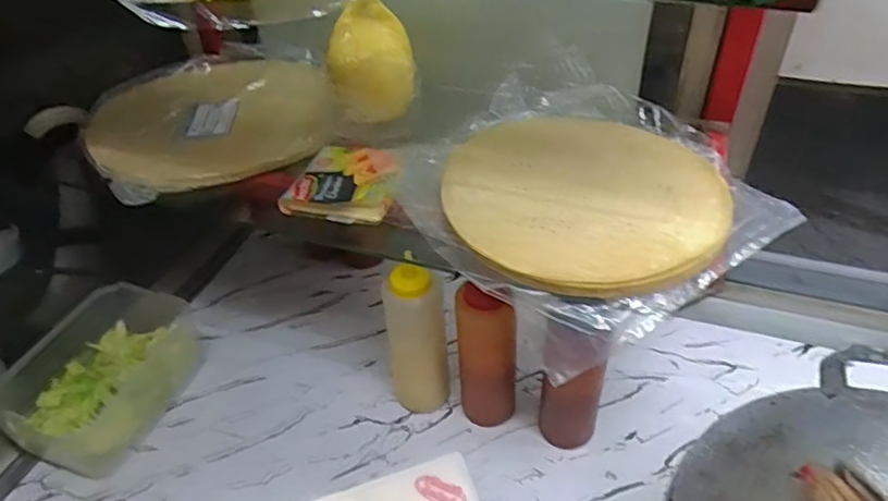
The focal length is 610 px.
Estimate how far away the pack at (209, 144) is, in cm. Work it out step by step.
Edges: (85, 151), (331, 95)
Real span ≈ 27.2 cm
Span in pixels = √((331 − 85)² + (151 − 95)²) = 252 px
Depth = focal length × real span ÷ span in pixels = 610 × 27.2 ÷ 252 = 65.8 cm
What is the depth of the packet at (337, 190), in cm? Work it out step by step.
Edges: (282, 195), (393, 204)
Real span ≈ 10.0 cm
Span in pixels = √((393 − 282)² + (204 − 195)²) = 111 px
Depth = focal length × real span ÷ span in pixels = 610 × 10.0 ÷ 111 = 55.0 cm
